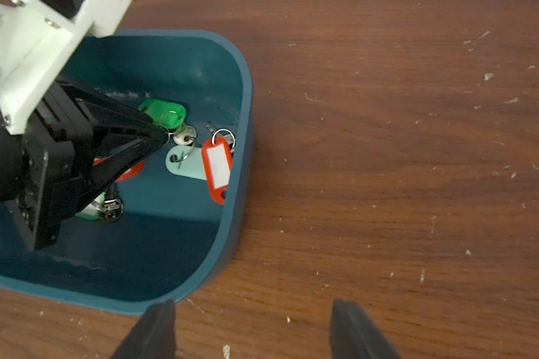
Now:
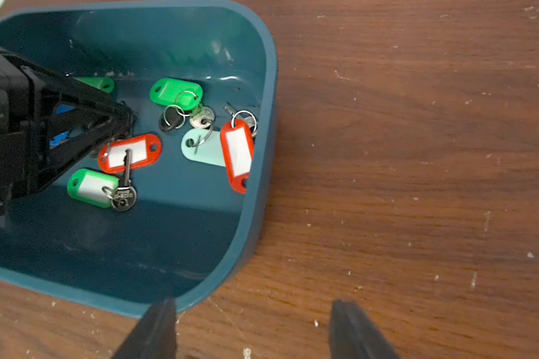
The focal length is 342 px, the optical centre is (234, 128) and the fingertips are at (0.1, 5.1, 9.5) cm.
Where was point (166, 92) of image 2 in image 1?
[152, 111]
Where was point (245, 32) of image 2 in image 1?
[224, 60]
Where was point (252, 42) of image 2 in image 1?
[230, 69]
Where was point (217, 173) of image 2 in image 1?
[198, 186]
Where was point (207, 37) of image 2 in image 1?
[190, 63]
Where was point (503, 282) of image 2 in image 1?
[446, 277]
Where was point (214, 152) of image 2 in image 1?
[196, 166]
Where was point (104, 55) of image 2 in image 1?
[91, 76]
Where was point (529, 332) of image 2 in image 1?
[467, 318]
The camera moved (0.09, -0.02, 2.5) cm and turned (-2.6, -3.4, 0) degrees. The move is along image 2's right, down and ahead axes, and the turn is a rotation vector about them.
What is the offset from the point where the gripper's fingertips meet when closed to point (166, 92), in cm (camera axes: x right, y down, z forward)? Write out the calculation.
In image 1: (152, 111)
Lens distortion: small
Corrected for the turn = (152, 111) rotated by (2.6, 3.4, 0) degrees = (173, 96)
Shift in x = 173 − 166 = 7 px, too small to triangulate
Depth ≈ 26.5 cm
Right of the camera ≈ -5.2 cm
Down from the camera ≈ -2.6 cm
From the fingertips = (right, down, depth) − fingertips = (-5.2, -2.6, 26.5) − (0.1, 5.1, 9.5) = (-5.3, -7.7, 17.0) cm
Between the fingers? no
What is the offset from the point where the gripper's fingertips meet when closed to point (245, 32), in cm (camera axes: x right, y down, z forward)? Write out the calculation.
In image 1: (224, 60)
Lens distortion: small, but non-square pixels can throw off triangulation
Depth ≈ 21.1 cm
Right of the camera ≈ 0.7 cm
Down from the camera ≈ -5.5 cm
From the fingertips = (right, down, depth) − fingertips = (0.7, -5.5, 21.1) − (0.1, 5.1, 9.5) = (0.6, -10.6, 11.6) cm
Between the fingers? no
